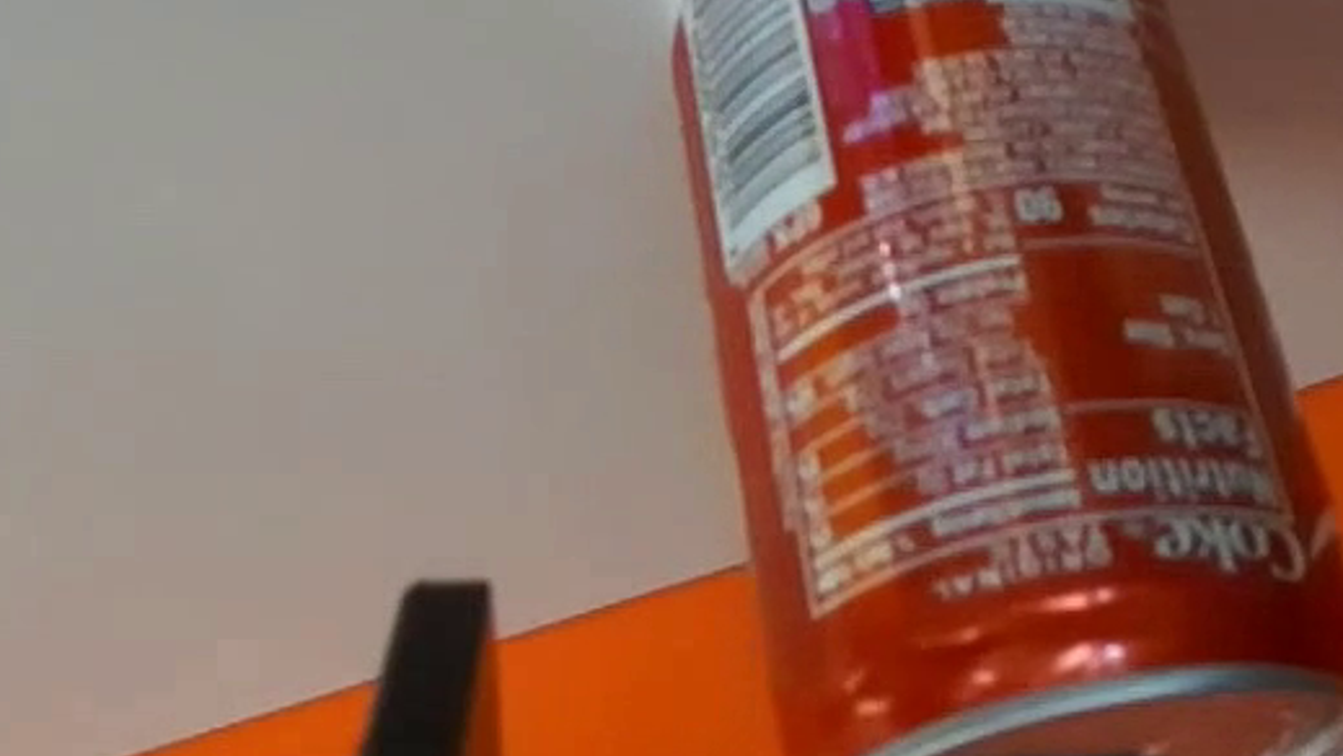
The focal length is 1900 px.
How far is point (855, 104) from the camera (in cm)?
18.3
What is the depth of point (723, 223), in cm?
19.5
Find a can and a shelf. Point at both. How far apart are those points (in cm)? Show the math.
Can: at (1007, 273), depth ~ 17.0 cm
Shelf: at (14, 273), depth ~ 26.4 cm
Difference across the image ~ 12.1 cm
Depth difference = 26.4 - 17.0 = 9.4 cm
Total distance = sqrt(difference across the image**2 + depth difference**2) = sqrt(12.1**2 + 9.4**2) = 15.3 cm
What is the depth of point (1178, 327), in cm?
17.0
